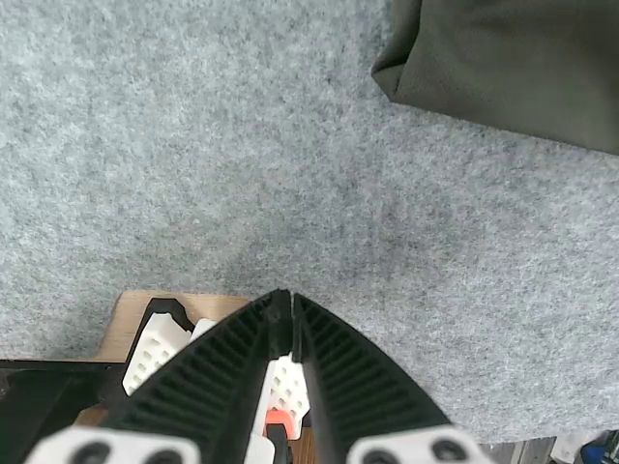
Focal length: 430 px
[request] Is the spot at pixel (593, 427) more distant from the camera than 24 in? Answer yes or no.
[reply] no
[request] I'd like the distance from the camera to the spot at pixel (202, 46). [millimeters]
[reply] Estimated at 163 mm.
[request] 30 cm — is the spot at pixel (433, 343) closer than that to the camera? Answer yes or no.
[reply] yes
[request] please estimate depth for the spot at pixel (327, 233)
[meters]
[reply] 0.20 m, roughly.
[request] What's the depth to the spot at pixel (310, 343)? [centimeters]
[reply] It's roughly 11 cm from the lens.
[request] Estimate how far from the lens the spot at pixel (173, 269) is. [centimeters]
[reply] The depth is 22 cm.
